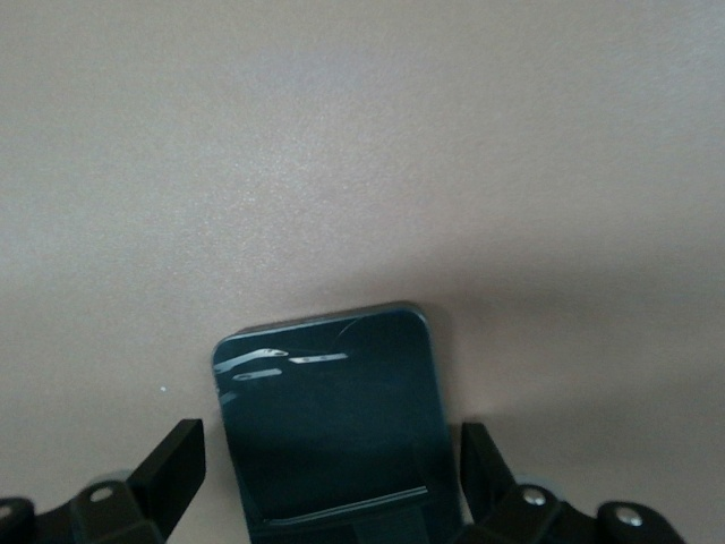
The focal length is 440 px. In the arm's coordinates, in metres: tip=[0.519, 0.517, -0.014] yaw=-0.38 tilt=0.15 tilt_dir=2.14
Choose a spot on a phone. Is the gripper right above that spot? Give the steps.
Phone: pixel (334, 419)
Going straight down, the gripper lands at: (336, 433)
Offset right in the picture ≈ 0.003 m
Offset up in the picture ≈ 0.013 m
Picture right, in the arm's axes = (cos(yaw), sin(yaw)) = (cos(-0.38), sin(-0.38)) = (0.929, -0.371)
Picture up, in the arm's axes = (-sin(yaw), cos(yaw)) = (0.371, 0.929)
Move = offset right × picture right + offset up × picture up = 0.003 × (0.929, -0.371) + 0.013 × (0.371, 0.929) = (0.008, 0.011) m
Goal = tip + move = (0.519, 0.517) + (0.008, 0.011) = (0.527, 0.528) m
Distance to move = √(0.008² + 0.011²) = 0.014 m
Lined up (within 0.02 m)? 0.014 < 0.02, so yes
